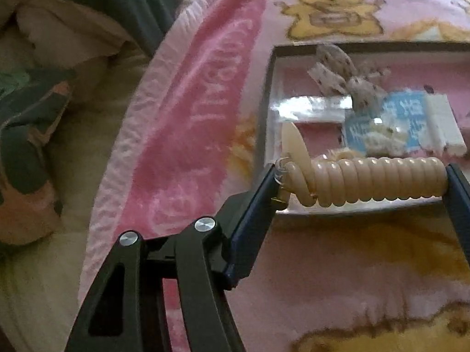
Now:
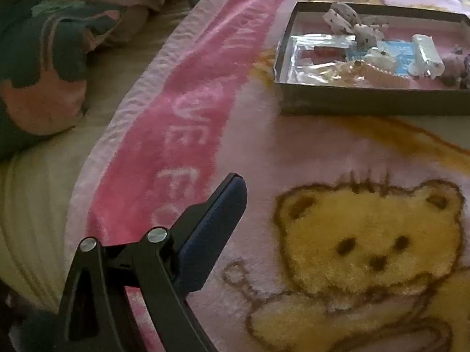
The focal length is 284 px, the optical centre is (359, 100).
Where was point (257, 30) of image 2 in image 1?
[230, 86]
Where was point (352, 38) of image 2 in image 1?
[348, 103]
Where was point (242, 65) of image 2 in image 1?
[217, 150]
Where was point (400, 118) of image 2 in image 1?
[416, 222]
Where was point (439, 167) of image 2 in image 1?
[460, 286]
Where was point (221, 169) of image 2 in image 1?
hidden
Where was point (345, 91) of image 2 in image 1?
[350, 213]
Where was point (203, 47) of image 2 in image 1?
[168, 120]
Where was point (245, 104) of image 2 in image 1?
hidden
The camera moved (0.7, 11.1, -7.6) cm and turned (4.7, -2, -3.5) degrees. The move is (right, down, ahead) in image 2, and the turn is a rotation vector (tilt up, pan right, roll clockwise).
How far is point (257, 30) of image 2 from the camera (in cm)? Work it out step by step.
Same point in image 1: (230, 86)
Lens distortion: too large to triangulate
Estimated depth ~ 42.1 cm
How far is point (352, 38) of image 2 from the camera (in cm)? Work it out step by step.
Same point in image 1: (348, 103)
Lens distortion: small
Without the rotation = (348, 103) rotated by (-4.7, 2, 3.5) degrees = (357, 126)
Disparity in y = 126 - 38 = 88 px
Pixels from centre = 126 - 100 = 26 px
Depth = (focal length * move down - pixels from centre * move ahead) / disparity = (284 * 11.1 - 26 * (-7.6)) / 88 = (3152.4 - (-197.6)) / 88 = 3350 / 88 = 38.1 cm
